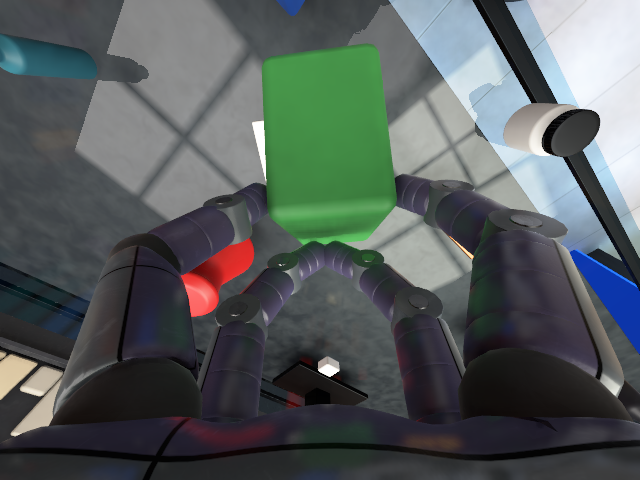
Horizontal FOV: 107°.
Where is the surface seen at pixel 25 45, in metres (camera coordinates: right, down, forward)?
(-0.321, -0.212, 0.258)

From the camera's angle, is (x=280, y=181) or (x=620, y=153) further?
(x=620, y=153)

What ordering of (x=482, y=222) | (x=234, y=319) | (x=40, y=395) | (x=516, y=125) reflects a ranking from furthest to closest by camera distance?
(x=40, y=395) → (x=516, y=125) → (x=234, y=319) → (x=482, y=222)

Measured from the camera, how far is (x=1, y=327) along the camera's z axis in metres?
1.394

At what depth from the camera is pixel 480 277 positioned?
65 mm

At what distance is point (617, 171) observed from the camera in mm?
1286

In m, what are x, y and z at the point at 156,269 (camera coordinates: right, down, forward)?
(-0.048, 0.009, 0.069)

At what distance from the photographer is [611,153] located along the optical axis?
4.061 ft

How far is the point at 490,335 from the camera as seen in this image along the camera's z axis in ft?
0.154

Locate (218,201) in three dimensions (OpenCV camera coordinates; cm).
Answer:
(-4.8, -1.8, 11.2)

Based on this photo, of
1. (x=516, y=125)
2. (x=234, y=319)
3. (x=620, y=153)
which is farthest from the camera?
(x=620, y=153)

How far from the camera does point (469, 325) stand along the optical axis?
5.5cm

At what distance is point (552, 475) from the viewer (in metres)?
0.025

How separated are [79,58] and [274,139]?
39.6 centimetres

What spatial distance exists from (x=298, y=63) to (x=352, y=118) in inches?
1.79

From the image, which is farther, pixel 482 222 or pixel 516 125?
pixel 516 125

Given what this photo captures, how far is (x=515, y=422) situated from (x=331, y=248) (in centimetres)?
12.6

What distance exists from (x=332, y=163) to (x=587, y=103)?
1.717m

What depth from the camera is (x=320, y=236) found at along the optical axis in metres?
0.182

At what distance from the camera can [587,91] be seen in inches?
43.13

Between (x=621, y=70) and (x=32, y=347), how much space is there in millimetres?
3395

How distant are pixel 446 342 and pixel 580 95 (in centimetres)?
170.0

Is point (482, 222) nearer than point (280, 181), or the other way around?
point (482, 222)
